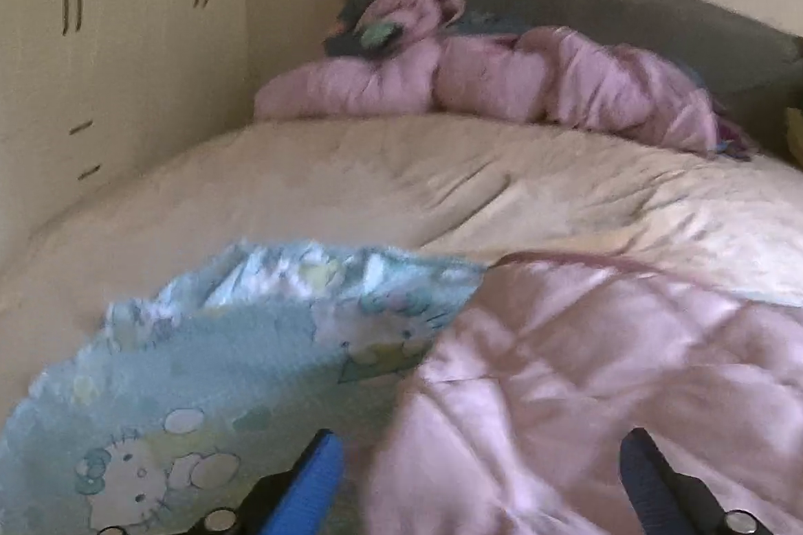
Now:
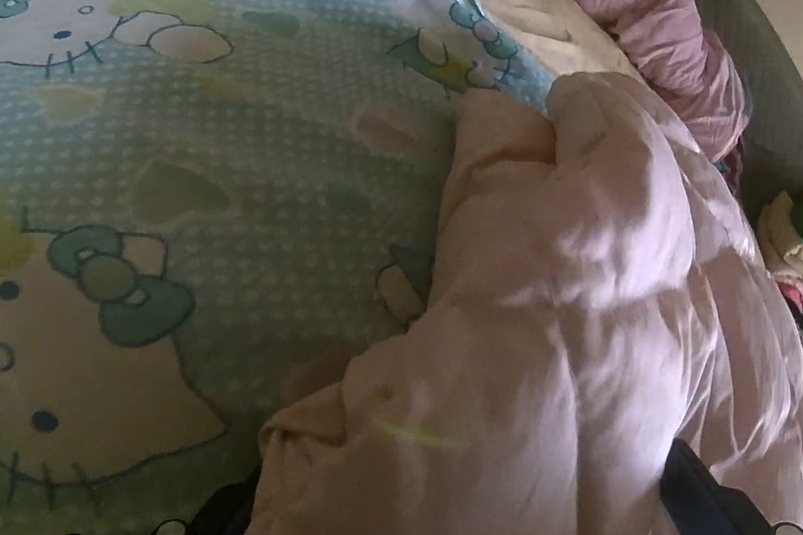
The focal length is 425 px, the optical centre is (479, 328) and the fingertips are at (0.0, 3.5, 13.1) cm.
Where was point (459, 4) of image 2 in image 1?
[366, 291]
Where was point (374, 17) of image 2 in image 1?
[312, 365]
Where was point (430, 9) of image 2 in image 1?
[346, 319]
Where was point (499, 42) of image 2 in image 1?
[413, 302]
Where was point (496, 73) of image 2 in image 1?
[429, 325]
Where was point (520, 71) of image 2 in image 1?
[444, 307]
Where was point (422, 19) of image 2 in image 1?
[346, 332]
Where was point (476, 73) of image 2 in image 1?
[409, 344]
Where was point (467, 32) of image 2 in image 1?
[383, 315]
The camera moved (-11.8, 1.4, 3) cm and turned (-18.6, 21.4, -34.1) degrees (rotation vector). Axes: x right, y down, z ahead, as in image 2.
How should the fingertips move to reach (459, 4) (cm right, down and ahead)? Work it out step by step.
Same point in image 1: (366, 291)
Lens distortion: large, but it has little effect on this depth
With the camera's turn undone = (366, 291) rotated by (18.6, -21.4, 34.1) degrees = (255, -7)
Disparity in x = 255 - 459 = -204 px
Pixels from centre = 255 - 479 = -224 px
Depth = (focal length · move right - pixels from centre · move ahead) / disparity = (425 · (-11.8) - (-224) · 3) / (-204) = (-5015 - (-672)) / (-204) = -4343 / (-204) = 21.3 cm
Right of the camera ≈ -1.2 cm
Down from the camera ≈ -20.8 cm
From the fingertips = (right, down, depth) - fingertips = (-1.2, -20.8, 21.3) - (0.0, 3.5, 13.1) = (-1.2, -24.3, 8.2) cm
Between the fingers? no
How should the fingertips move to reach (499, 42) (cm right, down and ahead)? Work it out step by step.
Same point in image 1: (413, 302)
Lens distortion: large, but it has little effect on this depth
With the camera's turn undone = (413, 302) rotated by (18.6, -21.4, 34.1) degrees = (306, 53)
Disparity in x = 306 - 499 = -193 px
Pixels from centre = 306 - 479 = -173 px
Depth = (focal length · move right - pixels from centre · move ahead) / disparity = (425 · (-11.8) - (-173) · 3) / (-193) = (-5015 - (-519)) / (-193) = -4496 / (-193) = 23.3 cm
Right of the camera ≈ 1.3 cm
Down from the camera ≈ -18.8 cm
From the fingertips = (right, down, depth) - fingertips = (1.3, -18.8, 23.3) - (0.0, 3.5, 13.1) = (1.3, -22.3, 10.2) cm
Between the fingers? no
